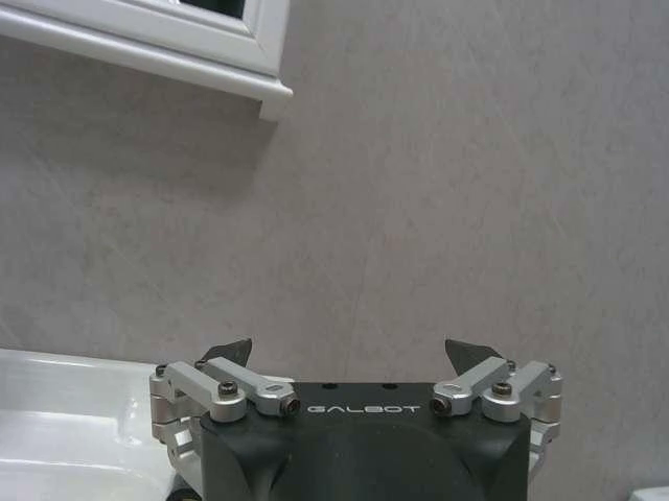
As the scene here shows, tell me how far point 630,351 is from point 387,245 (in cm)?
52.3

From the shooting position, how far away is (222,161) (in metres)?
0.554

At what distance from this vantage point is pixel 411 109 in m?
0.607

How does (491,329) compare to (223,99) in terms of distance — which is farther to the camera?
(491,329)

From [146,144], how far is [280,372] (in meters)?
0.371

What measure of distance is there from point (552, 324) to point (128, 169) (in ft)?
2.335

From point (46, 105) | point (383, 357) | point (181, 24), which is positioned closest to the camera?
point (181, 24)

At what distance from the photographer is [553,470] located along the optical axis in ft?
2.380

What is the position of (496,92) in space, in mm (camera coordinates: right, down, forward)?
(266, -255, 635)

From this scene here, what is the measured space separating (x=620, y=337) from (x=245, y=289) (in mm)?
679

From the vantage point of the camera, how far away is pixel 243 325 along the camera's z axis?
0.583m

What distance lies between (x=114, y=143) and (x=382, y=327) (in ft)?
1.499

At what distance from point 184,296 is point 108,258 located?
11.0 cm

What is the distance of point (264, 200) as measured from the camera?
57.2cm

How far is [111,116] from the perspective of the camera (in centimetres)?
51.7

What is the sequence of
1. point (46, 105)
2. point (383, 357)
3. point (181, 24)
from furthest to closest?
point (383, 357) → point (46, 105) → point (181, 24)

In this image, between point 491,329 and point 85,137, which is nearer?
point 85,137

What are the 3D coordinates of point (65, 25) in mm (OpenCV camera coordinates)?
(-262, -228, 400)

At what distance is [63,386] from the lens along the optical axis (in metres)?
0.512

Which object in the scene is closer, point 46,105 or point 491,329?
point 46,105

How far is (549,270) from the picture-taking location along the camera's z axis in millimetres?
684

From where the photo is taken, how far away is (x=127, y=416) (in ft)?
1.693

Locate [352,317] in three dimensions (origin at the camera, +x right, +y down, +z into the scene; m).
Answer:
(0.038, 0.099, 0.618)
